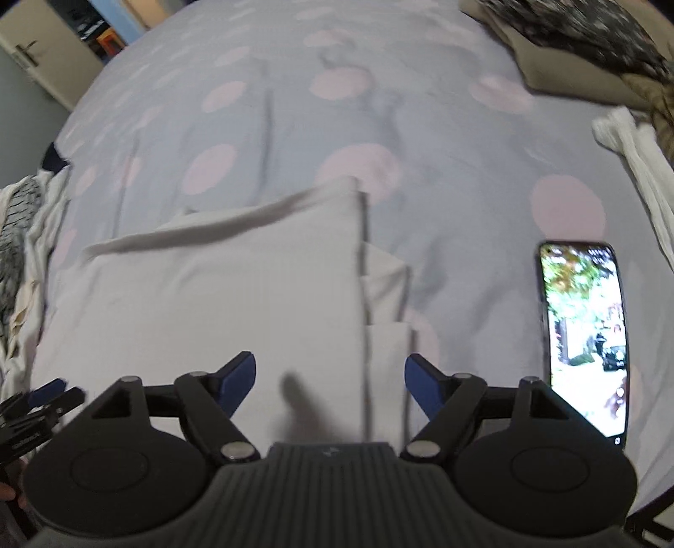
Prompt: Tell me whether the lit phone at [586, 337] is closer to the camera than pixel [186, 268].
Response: yes

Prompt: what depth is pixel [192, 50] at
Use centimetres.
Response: Pixel [192, 50] sits about 53.2 centimetres away.

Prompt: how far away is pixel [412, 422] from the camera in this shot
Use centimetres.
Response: I'd estimate 18.3 centimetres.

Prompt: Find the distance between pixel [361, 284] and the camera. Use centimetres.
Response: Maybe 22.4 centimetres.

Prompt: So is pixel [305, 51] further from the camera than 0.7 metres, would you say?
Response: no

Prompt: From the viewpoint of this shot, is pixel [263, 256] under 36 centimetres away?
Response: yes

